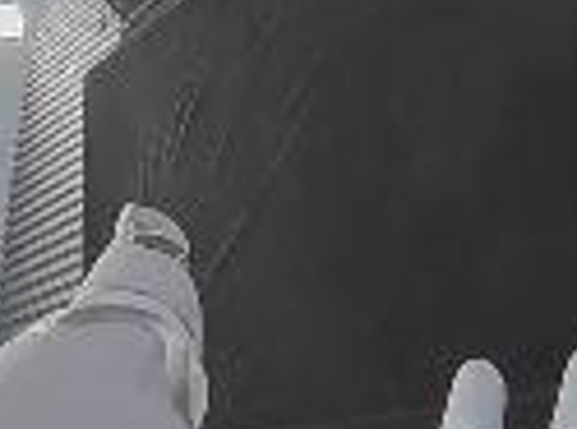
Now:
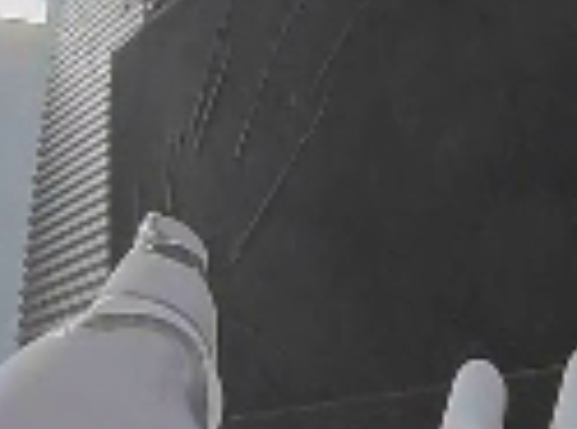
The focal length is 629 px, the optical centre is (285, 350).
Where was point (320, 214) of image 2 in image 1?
[292, 240]
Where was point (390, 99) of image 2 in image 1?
[361, 126]
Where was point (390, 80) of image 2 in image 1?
[362, 107]
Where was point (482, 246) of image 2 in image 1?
[451, 275]
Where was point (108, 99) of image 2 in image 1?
[82, 117]
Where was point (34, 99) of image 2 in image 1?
[9, 115]
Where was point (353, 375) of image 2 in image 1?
[323, 402]
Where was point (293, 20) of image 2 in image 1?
[266, 44]
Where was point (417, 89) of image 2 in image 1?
[389, 117]
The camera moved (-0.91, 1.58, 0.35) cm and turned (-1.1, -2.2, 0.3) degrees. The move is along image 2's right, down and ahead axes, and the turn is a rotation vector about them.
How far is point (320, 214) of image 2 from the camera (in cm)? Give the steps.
Match in image 1: (292, 240)
Lens distortion: too large to triangulate
Estimated depth ~ 119.3 cm
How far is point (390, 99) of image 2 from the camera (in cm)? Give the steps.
Match in image 1: (361, 126)
Lens distortion: too large to triangulate
Estimated depth ~ 109.1 cm
